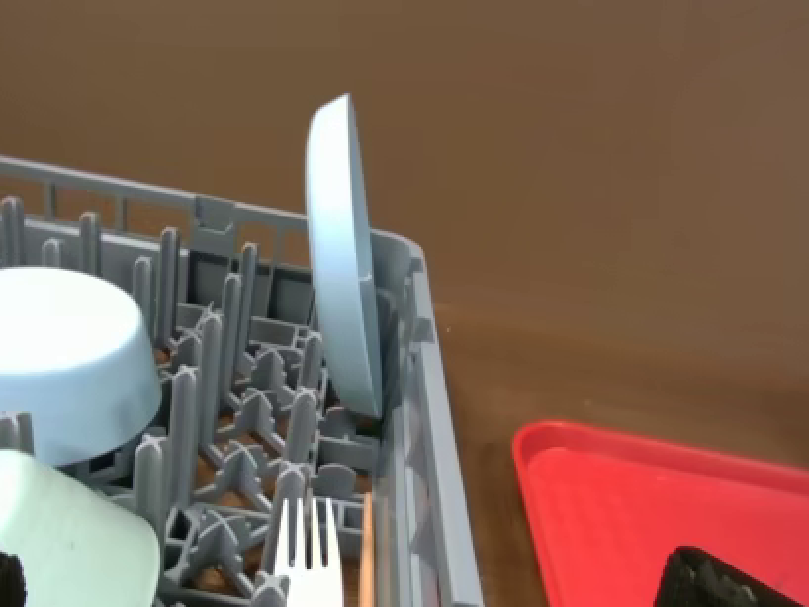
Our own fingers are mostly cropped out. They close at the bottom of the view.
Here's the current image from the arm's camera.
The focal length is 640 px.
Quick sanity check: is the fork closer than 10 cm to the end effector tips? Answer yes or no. no
